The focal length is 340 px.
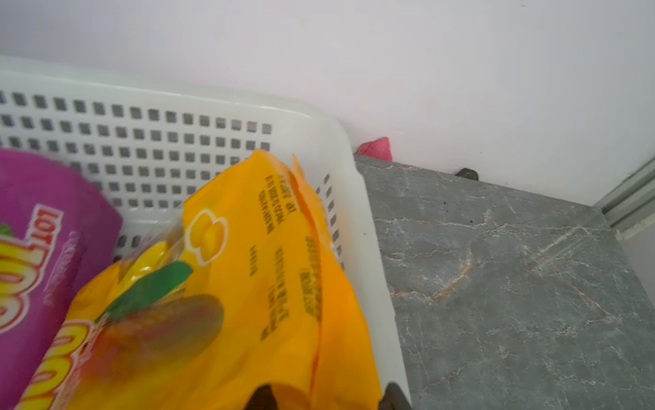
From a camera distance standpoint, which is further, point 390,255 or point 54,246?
point 390,255

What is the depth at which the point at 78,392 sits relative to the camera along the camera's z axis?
0.424ft

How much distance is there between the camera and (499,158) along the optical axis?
1.338 ft

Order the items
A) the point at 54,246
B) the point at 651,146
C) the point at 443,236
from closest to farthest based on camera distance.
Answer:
the point at 54,246, the point at 443,236, the point at 651,146

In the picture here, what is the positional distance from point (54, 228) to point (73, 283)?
31 millimetres

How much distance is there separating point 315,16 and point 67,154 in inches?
8.33

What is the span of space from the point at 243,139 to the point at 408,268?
181mm

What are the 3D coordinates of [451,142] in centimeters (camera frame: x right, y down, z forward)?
(14.1, -6.6, 39.1)

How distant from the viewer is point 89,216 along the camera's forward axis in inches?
8.52

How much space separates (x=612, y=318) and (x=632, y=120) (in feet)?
0.656

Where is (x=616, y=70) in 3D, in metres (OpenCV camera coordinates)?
(0.280, -0.120, 0.334)

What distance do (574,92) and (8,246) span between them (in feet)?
1.543

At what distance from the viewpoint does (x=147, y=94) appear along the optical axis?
213 millimetres

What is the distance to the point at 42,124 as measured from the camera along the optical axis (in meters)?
0.212

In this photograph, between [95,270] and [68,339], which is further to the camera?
[95,270]

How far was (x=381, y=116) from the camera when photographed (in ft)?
1.192

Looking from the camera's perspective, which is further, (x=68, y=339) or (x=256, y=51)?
(x=256, y=51)

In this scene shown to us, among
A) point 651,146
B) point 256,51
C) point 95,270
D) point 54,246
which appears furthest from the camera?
point 651,146

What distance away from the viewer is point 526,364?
28.6 cm

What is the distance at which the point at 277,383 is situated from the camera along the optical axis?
7.9 centimetres

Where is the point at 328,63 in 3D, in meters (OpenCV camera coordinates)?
(0.001, -0.123, 0.320)

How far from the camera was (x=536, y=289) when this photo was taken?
0.337 m

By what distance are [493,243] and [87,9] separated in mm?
426
